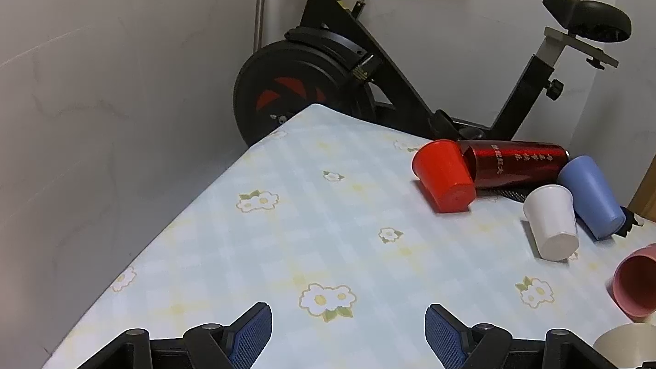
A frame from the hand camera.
Taking max over x of the image's centre point and the small white cup at [549, 206], which would be picked, the centre or the object?

the object

After releasing the red cup at [439, 165], which way in the camera image should the wrist move to get to the small white cup at [549, 206], left or right?

right

